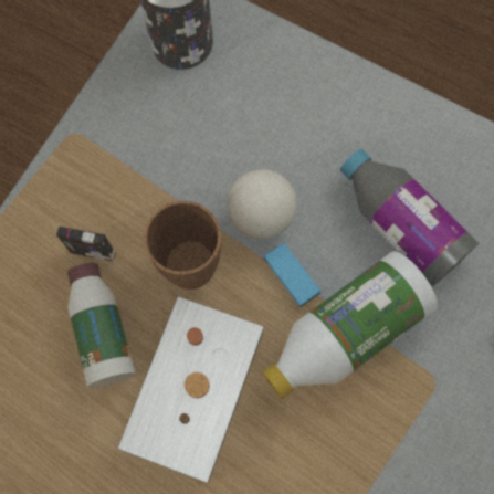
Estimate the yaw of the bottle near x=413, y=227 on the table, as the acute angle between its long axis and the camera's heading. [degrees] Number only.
39

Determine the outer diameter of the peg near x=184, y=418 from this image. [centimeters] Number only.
0.9

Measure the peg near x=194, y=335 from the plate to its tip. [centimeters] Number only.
1.3

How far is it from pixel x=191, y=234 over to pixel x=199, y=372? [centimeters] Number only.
13.7

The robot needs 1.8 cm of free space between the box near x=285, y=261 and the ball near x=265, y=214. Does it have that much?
No.

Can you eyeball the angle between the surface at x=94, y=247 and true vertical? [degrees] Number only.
1

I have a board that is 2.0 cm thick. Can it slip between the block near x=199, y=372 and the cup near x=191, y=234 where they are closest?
No.

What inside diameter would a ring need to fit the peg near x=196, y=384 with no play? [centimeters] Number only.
2.3

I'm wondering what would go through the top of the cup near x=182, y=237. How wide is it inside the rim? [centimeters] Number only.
6.2

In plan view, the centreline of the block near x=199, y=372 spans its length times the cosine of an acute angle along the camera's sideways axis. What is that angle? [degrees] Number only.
70

